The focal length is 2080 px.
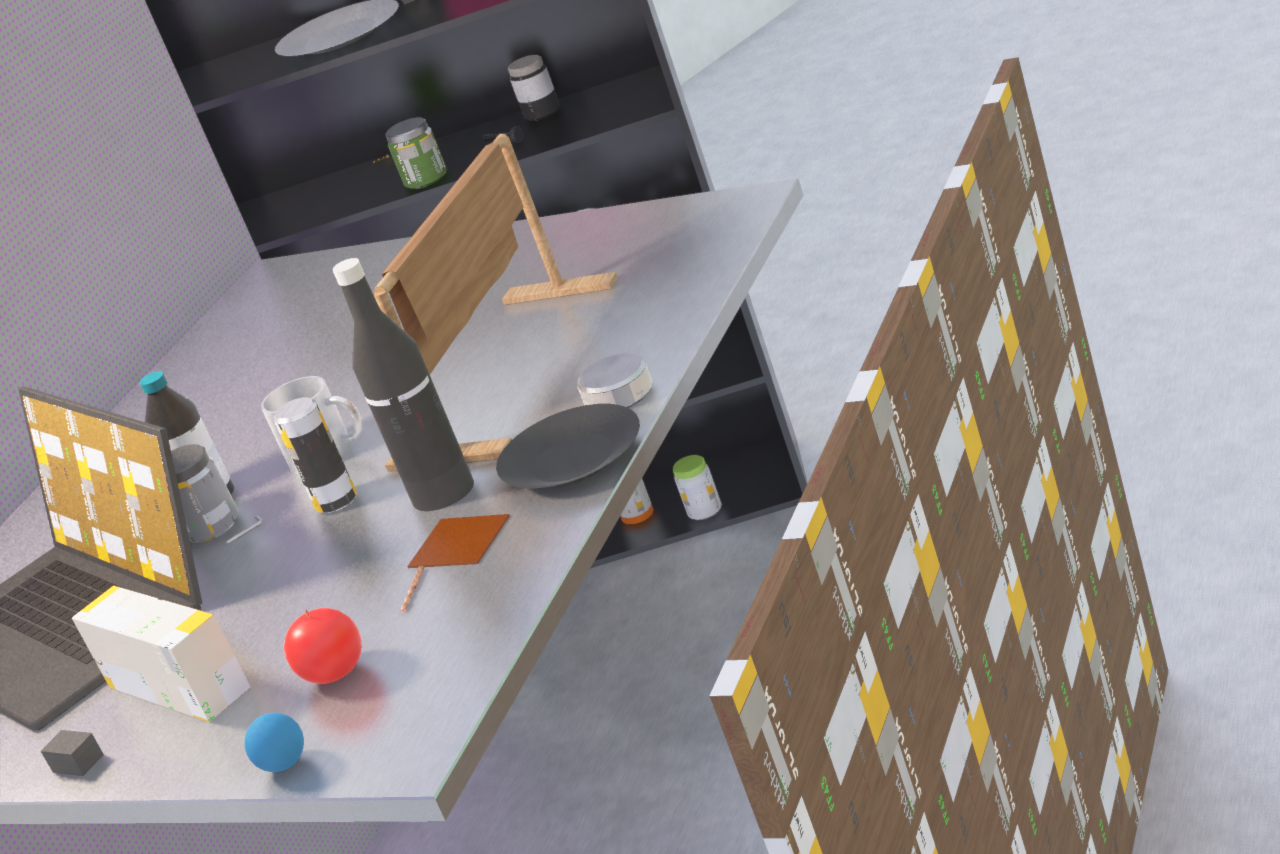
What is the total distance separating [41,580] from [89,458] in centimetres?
18.8

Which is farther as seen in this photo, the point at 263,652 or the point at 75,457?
the point at 75,457

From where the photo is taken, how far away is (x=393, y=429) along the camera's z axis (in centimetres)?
231.4

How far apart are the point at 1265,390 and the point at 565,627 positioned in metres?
1.32

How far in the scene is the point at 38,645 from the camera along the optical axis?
92.92 inches

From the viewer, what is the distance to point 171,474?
2.28 m

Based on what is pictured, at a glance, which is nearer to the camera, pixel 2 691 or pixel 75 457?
pixel 2 691

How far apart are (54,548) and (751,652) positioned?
1169mm

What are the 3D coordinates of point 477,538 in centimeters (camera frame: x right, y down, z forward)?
(-17.8, 12.2, 227.1)

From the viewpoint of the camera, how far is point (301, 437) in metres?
2.38

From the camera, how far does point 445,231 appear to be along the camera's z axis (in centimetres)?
248.6

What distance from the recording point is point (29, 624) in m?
2.41

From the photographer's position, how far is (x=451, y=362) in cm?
269.5

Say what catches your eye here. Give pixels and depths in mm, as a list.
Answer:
- bottle (403, 399): 2295 mm
- tile (459, 541): 2278 mm

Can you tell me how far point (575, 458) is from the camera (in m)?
2.35

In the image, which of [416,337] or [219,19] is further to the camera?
[219,19]

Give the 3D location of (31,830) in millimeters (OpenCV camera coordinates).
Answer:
(-792, 525, 2705)

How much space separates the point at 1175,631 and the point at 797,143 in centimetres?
246.0
